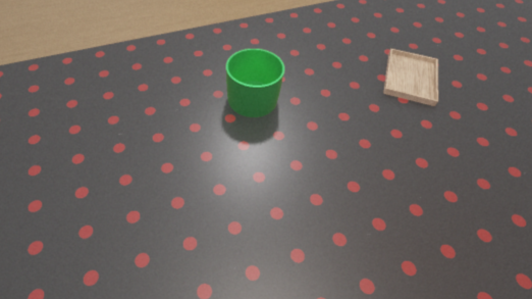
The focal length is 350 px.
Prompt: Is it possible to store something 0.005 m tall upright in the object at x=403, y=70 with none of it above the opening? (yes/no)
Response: yes

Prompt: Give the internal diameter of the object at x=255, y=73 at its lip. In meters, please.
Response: 0.075 m

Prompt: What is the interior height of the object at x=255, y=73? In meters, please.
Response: 0.057 m

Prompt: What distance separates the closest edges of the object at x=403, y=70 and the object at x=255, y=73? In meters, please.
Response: 0.163 m

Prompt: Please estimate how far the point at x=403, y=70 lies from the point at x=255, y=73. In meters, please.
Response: 0.244 m

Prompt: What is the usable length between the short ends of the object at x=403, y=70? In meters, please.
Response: 0.100 m

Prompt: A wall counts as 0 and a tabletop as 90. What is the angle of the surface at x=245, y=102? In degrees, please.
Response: 3 degrees

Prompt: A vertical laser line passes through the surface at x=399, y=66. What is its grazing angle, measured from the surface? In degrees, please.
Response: 90 degrees

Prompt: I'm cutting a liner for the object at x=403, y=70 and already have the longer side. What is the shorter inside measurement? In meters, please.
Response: 0.069 m

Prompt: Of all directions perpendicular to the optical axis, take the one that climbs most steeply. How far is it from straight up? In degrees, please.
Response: 53 degrees

